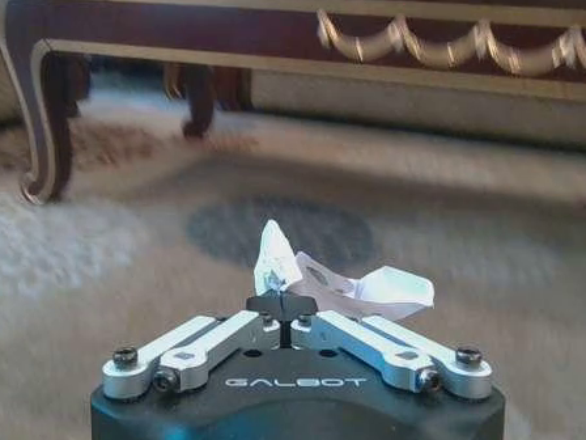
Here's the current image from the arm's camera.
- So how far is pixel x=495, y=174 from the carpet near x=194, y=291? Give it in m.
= 1.07
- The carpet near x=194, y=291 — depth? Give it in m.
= 0.74
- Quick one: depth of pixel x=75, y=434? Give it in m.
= 0.48
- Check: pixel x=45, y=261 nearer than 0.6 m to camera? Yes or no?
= No
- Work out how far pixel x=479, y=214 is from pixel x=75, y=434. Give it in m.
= 0.96
